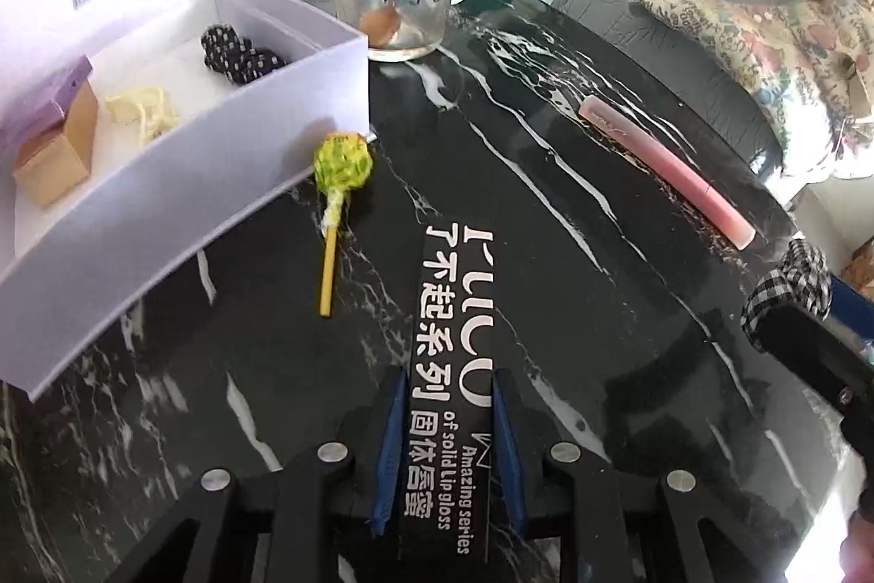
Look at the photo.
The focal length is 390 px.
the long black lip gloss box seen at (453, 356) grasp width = 2.4 centimeters
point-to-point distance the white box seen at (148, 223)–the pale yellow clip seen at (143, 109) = 10.4 centimeters
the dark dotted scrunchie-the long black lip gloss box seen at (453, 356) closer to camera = the long black lip gloss box
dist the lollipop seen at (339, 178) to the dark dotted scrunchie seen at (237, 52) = 13.2 centimeters
